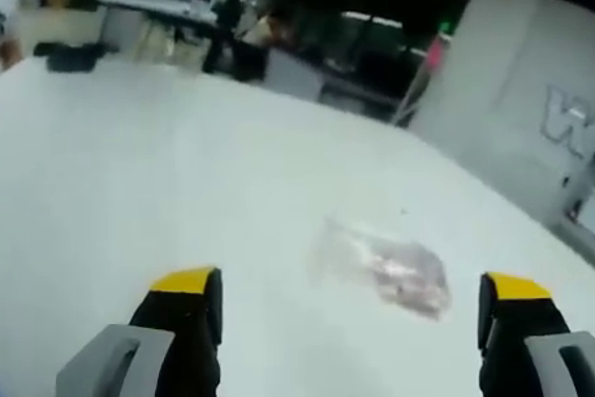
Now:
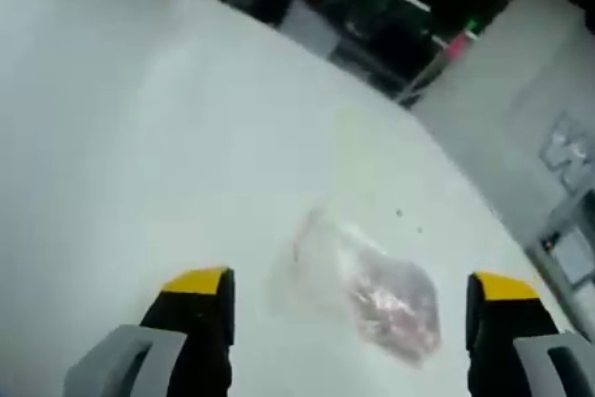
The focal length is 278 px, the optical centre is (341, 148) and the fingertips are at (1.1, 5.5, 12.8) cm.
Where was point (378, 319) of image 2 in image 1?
[392, 284]
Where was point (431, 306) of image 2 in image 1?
[438, 269]
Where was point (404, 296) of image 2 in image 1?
[413, 264]
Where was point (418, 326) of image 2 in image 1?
[427, 284]
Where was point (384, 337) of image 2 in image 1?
[400, 298]
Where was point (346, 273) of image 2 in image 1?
[361, 255]
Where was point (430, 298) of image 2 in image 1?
[436, 264]
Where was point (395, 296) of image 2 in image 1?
[405, 266]
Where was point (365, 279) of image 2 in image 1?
[377, 257]
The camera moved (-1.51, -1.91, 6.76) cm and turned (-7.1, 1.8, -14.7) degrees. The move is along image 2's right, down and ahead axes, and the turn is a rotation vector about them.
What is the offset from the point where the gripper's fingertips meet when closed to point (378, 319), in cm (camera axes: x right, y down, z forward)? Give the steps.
Same point in image 1: (392, 284)
Lens distortion: too large to triangulate
Depth by eye ≈ 15.9 cm
Right of the camera ≈ 2.4 cm
Down from the camera ≈ 11.4 cm
Offset = (right, down, depth) − fingertips = (2.4, 11.4, 15.9) − (1.1, 5.5, 12.8) = (1.3, 5.9, 3.1) cm
Between the fingers? no
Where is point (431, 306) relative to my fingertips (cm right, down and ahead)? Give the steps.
Same point in image 1: (438, 269)
Lens distortion: too large to triangulate
Depth by eye ≈ 18.0 cm
Right of the camera ≈ 6.9 cm
Down from the camera ≈ 12.1 cm
Offset = (right, down, depth) − fingertips = (6.9, 12.1, 18.0) − (1.1, 5.5, 12.8) = (5.8, 6.6, 5.2) cm
Between the fingers? no
